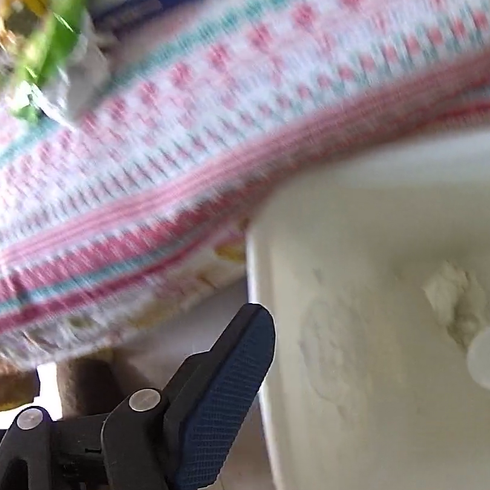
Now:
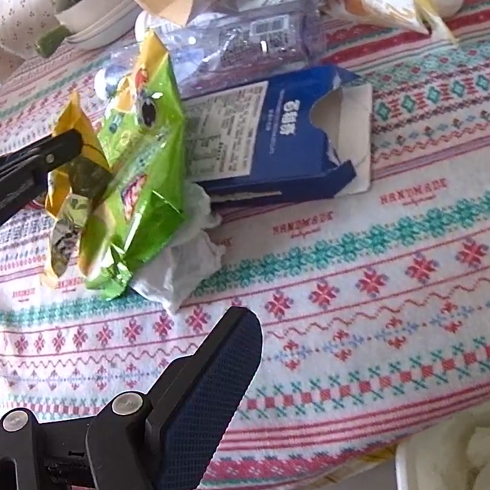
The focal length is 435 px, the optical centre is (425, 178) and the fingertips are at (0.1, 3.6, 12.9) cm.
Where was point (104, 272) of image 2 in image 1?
[25, 101]
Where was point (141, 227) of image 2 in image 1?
[49, 50]
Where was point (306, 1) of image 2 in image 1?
out of view
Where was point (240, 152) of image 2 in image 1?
out of view
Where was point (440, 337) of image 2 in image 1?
[264, 87]
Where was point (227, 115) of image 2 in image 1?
out of view
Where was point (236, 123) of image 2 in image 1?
out of view
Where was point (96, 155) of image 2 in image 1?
[35, 4]
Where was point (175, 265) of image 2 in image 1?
[72, 77]
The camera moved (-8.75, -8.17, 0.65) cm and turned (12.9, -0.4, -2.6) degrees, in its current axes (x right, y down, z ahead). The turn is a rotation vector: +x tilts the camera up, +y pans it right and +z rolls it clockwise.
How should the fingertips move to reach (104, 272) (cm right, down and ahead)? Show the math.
Same point in image 1: (25, 101)
Lens distortion: too large to triangulate
Depth ≈ 22.1 cm
Right of the camera ≈ -20.8 cm
Down from the camera ≈ 6.1 cm
Offset = (right, down, depth) - fingertips = (-20.8, 6.1, 22.1) - (0.1, 3.6, 12.9) = (-20.9, 2.5, 9.2) cm
Would the fingertips close on that exact spot? no
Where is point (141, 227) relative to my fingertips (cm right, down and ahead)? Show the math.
Same point in image 1: (49, 50)
Lens distortion: too large to triangulate
Depth ≈ 21.1 cm
Right of the camera ≈ -16.4 cm
Down from the camera ≈ 2.8 cm
Offset = (right, down, depth) - fingertips = (-16.4, 2.8, 21.1) - (0.1, 3.6, 12.9) = (-16.5, -0.8, 8.2) cm
Would the fingertips close on that exact spot? no
